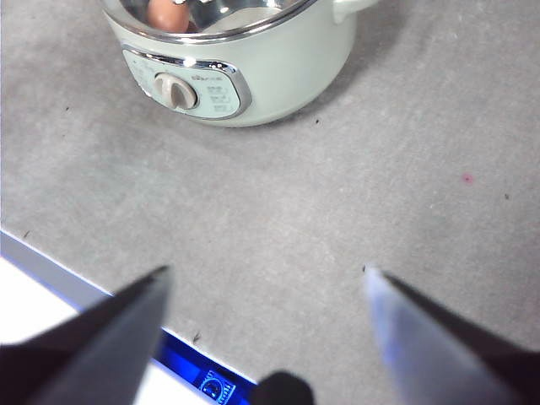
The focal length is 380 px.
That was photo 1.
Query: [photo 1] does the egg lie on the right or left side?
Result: left
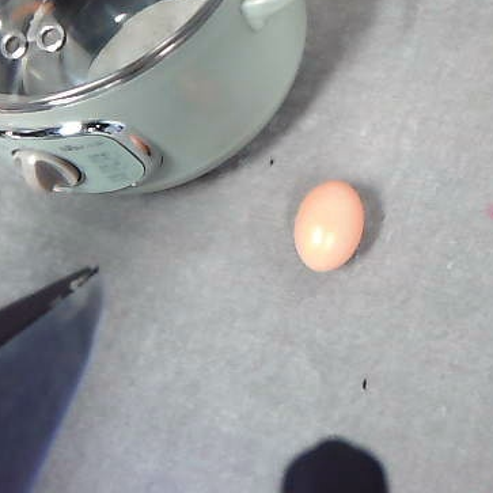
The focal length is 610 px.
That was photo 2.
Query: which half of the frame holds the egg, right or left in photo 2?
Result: right
